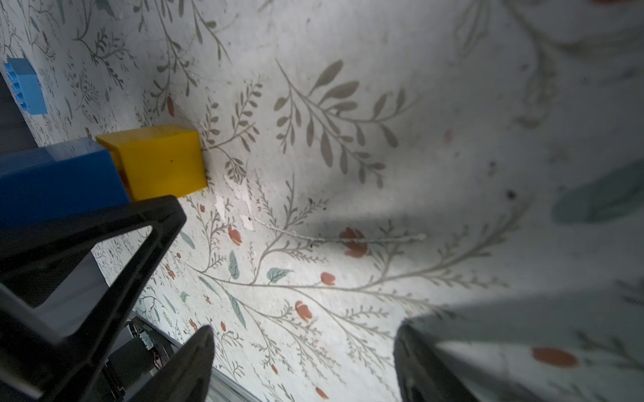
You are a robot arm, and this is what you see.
### the camera and the spot at (485,148) less than 0.027 m apart?
no

### Which is at less depth: the spot at (512,11) or the spot at (145,150)?
the spot at (512,11)

### Can you tell me which is farther away, the spot at (170,331) or the spot at (269,104)?
the spot at (170,331)

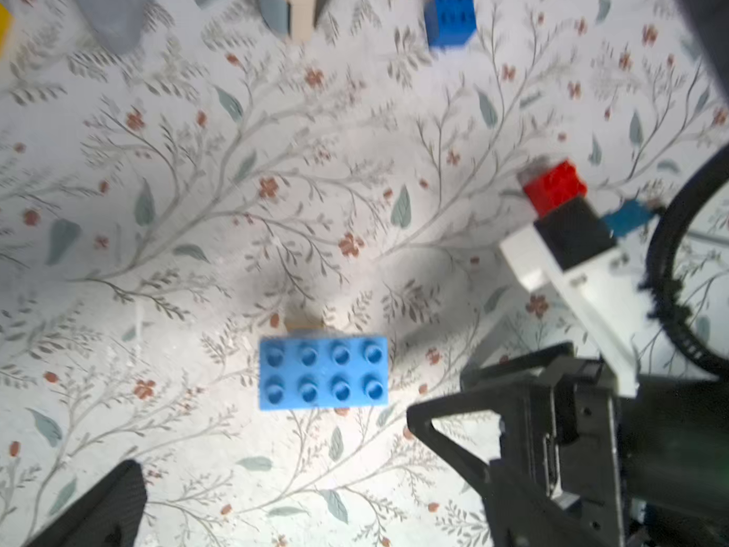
### the camera and the spot at (407,260) less than 0.1 m apart?
no

### Which is at less depth: the spot at (642,102) or the spot at (465,407)?
the spot at (465,407)

### Can you tell me which is farther away, the spot at (12,499) or the spot at (540,498)?
the spot at (12,499)

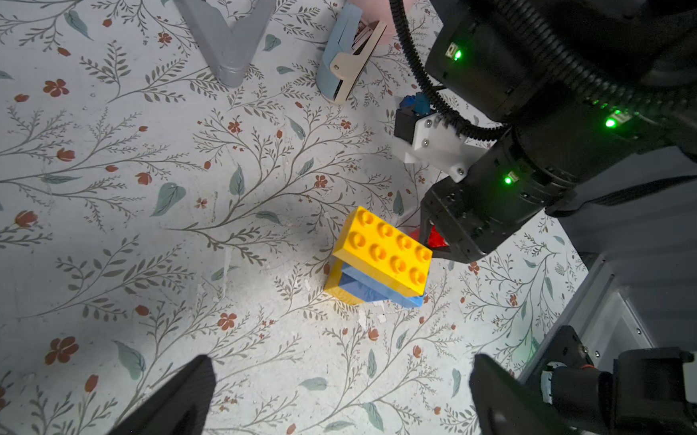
### the camera and the spot at (165,212) less than 0.1 m apart?
no

### Which is at less depth: the spot at (489,65) or the spot at (502,354)?
the spot at (489,65)

### Can you tell me which is farther away, the spot at (353,13) or the spot at (458,152)?
the spot at (353,13)

